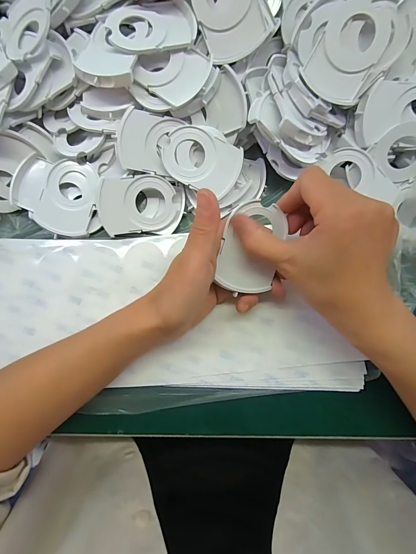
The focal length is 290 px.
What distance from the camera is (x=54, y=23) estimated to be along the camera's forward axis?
10.33 inches

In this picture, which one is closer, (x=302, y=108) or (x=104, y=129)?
(x=302, y=108)

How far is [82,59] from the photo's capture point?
25.7 centimetres

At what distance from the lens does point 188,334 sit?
27.5cm

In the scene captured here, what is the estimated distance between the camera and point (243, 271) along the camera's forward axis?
248 mm

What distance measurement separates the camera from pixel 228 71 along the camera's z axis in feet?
0.89

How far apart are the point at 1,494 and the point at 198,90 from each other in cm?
35.8

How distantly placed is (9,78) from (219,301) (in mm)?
287

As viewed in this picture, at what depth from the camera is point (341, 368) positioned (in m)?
0.28

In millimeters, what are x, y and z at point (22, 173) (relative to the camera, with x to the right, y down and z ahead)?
(-186, -104, 283)

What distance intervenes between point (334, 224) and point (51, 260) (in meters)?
0.25

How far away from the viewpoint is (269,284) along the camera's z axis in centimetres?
25.5

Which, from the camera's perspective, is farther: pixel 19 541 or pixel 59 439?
pixel 59 439

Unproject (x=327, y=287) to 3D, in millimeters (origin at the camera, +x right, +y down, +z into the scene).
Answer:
(82, 7, 207)

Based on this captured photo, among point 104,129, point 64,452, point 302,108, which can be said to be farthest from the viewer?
point 64,452

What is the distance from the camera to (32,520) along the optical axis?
244 millimetres

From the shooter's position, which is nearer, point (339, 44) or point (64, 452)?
point (339, 44)

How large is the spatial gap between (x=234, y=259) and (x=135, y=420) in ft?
0.56

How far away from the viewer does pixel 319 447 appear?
1.256 feet

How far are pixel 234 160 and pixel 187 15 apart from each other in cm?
14.0

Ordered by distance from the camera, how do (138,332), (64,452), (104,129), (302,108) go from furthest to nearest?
(64,452) > (104,129) > (302,108) > (138,332)

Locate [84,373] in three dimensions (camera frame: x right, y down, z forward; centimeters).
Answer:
(-9.5, 7.4, 22.6)

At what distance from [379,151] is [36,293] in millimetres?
356
